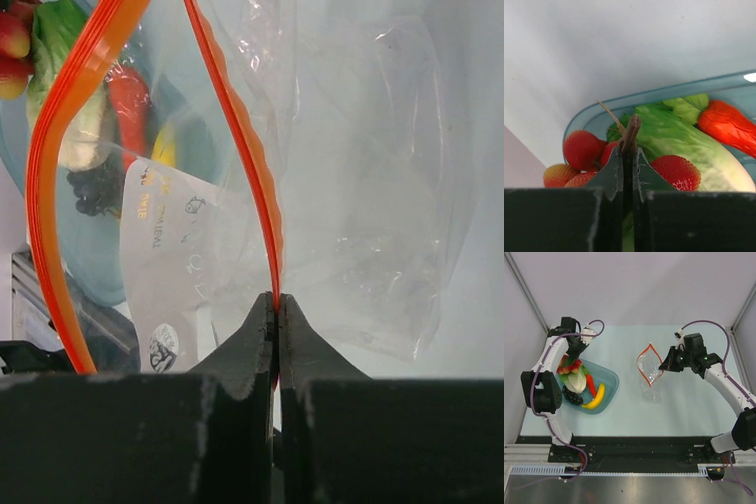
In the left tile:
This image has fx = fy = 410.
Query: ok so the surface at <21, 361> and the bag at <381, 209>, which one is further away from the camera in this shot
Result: I think the surface at <21, 361>.
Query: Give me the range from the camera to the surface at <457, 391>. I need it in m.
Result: It's about 0.033 meters away.
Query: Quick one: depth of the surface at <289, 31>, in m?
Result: I'd estimate 0.347 meters.
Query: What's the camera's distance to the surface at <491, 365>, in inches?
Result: It's 10.8 inches away.
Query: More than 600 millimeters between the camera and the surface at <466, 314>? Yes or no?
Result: No.
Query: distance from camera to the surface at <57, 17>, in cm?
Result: That's 41.1 centimeters.
